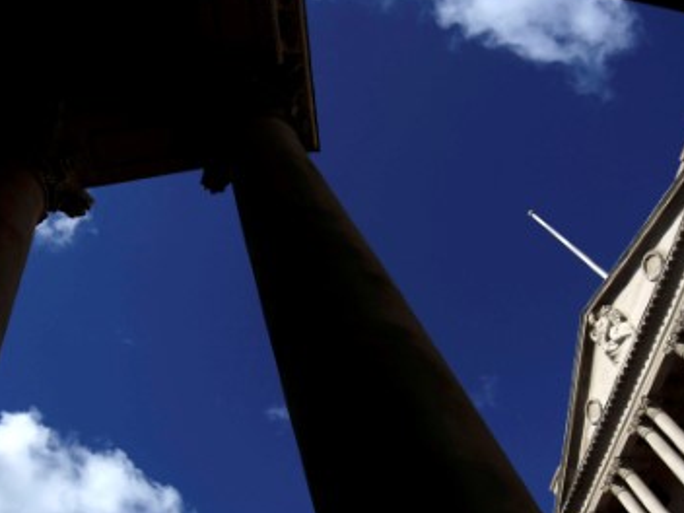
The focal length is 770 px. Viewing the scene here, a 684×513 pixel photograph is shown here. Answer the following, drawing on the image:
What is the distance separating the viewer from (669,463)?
37.0 meters

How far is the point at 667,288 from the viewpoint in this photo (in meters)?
38.6

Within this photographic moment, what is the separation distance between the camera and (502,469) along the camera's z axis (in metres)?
4.69

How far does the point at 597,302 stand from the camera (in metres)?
45.4

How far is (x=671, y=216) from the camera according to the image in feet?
132

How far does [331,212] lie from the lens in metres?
8.17

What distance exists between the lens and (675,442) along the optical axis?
36.9m

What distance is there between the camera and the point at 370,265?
707 centimetres
